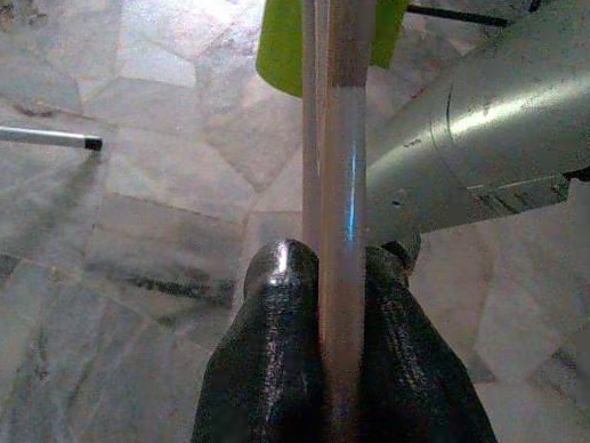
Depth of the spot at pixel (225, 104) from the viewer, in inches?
Estimated at 36.8 in.
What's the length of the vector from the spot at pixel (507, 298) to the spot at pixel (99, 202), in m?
I'd say 0.746 m.
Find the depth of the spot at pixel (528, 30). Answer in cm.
The camera is 22.0 cm from the spot at pixel (528, 30).
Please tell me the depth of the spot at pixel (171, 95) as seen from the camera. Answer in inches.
The depth is 36.7 in.
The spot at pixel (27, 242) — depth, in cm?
About 77.1 cm from the camera.
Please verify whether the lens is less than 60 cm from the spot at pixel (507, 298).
No
